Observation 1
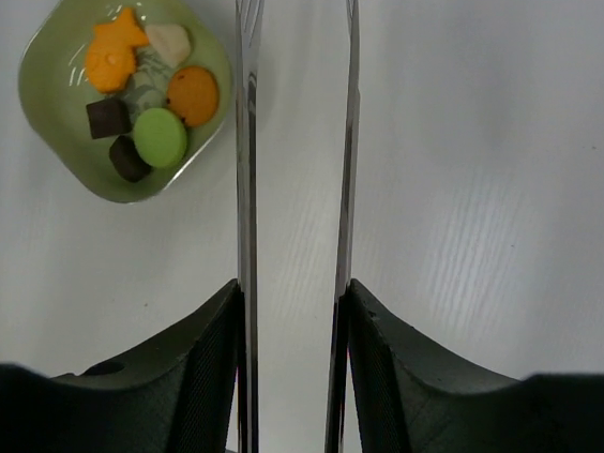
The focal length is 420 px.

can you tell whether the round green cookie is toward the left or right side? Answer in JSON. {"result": "left"}
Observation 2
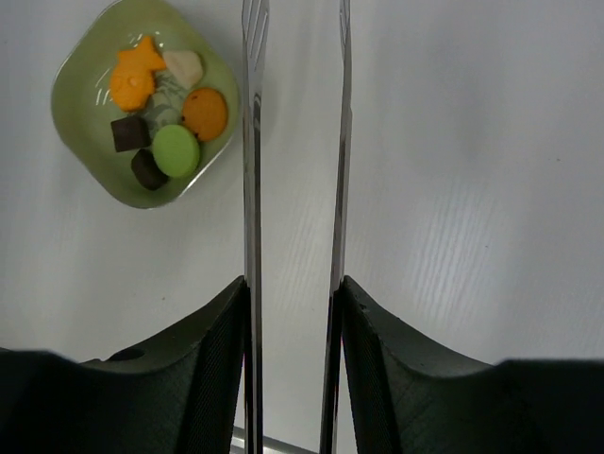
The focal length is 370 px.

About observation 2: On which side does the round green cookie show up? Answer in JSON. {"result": "left"}
